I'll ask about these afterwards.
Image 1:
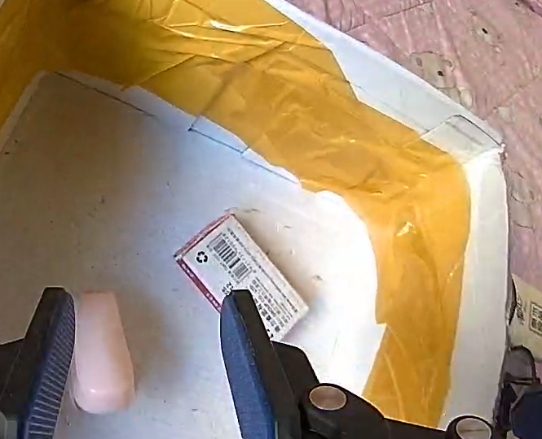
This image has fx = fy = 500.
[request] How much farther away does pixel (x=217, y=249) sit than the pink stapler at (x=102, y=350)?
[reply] about 2.3 inches
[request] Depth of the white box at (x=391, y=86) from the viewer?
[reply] about 8.3 inches
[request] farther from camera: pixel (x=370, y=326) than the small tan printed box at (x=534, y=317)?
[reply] no
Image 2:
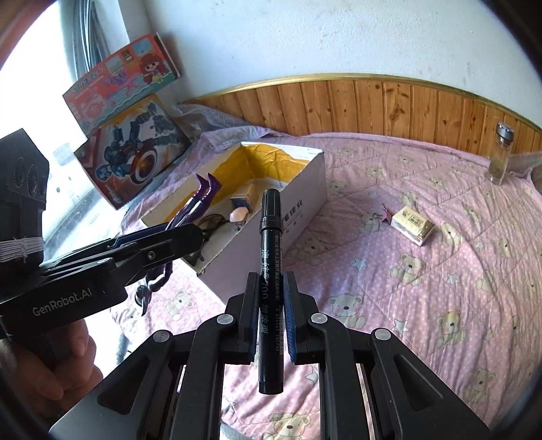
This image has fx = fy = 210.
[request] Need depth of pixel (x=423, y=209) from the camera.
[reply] about 14.0 inches
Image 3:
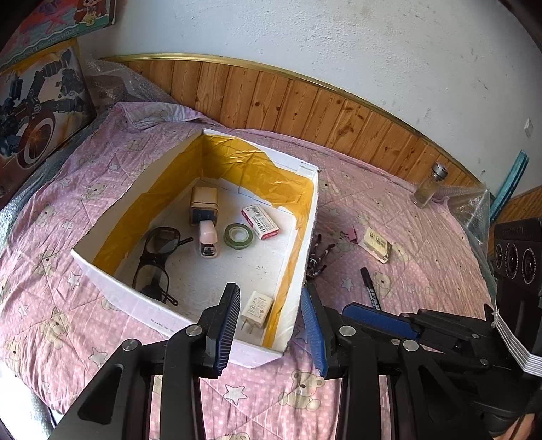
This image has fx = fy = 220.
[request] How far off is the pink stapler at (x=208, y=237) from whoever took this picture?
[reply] about 11.9 inches
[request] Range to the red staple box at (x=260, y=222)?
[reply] about 15.2 inches
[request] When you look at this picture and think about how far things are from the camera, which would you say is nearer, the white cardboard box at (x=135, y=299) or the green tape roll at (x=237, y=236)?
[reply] the white cardboard box
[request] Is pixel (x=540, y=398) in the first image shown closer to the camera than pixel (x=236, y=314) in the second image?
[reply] no
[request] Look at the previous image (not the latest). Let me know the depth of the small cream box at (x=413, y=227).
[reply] about 12.0 inches
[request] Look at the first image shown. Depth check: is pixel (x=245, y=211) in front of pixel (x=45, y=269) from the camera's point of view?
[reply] no
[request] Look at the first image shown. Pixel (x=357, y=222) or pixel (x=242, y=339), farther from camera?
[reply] pixel (x=357, y=222)
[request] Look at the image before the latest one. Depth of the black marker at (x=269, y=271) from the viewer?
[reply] about 4.6 inches
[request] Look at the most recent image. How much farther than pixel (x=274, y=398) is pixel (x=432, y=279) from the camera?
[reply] about 9.0 inches
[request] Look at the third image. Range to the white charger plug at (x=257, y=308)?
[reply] about 10.5 inches
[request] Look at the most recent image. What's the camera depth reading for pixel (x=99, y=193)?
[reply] about 13.6 inches
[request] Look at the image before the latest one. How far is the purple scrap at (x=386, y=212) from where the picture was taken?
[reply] about 14.1 inches
